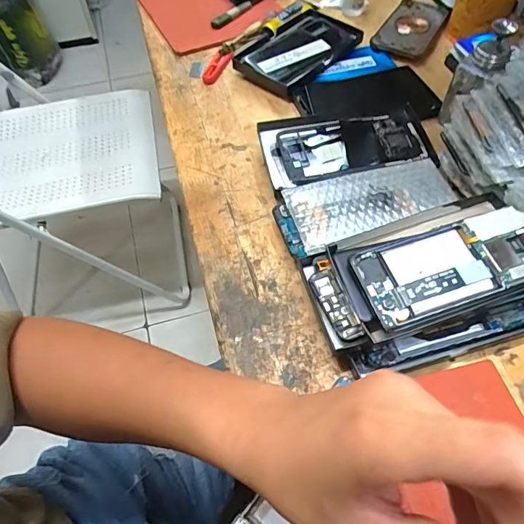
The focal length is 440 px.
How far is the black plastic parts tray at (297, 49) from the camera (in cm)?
63.6
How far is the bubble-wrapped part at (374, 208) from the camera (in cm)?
46.1
